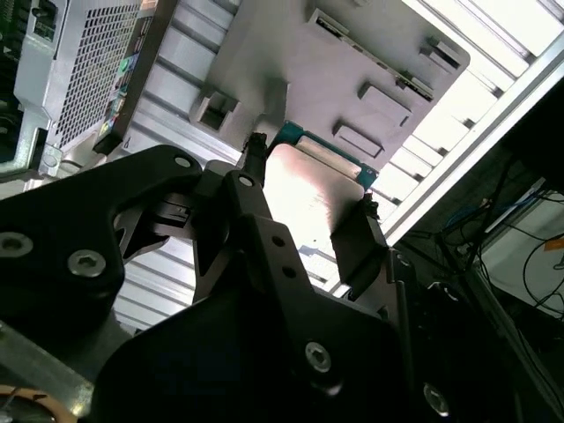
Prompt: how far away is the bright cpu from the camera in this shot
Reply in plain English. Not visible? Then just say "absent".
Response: The scene depth at the bright cpu is 14.0 centimeters.

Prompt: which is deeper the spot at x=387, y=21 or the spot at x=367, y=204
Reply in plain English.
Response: From the camera's viewpoint, the farther of the spot at x=387, y=21 and the spot at x=367, y=204 is the spot at x=387, y=21.

